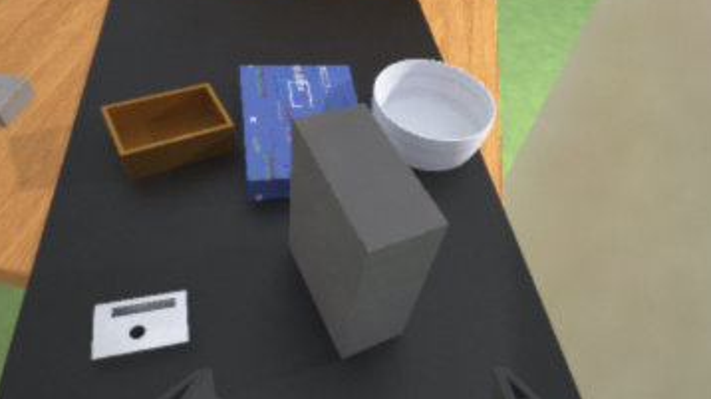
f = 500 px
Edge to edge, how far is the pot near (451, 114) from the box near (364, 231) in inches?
4.1
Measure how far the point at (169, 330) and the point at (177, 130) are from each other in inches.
8.9
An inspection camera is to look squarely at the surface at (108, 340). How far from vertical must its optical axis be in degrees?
0
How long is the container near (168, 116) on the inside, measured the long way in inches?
3.8
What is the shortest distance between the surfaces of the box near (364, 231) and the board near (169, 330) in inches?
3.6
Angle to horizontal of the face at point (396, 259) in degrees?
90
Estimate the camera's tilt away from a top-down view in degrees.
40
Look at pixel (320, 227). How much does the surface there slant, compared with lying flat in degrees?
90
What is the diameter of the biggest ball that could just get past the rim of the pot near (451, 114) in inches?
5.2
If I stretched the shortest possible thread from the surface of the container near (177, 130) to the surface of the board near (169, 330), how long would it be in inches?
5.3
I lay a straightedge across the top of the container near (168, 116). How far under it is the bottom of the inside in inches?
1.2
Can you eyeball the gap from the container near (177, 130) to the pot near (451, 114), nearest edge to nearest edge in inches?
5.7
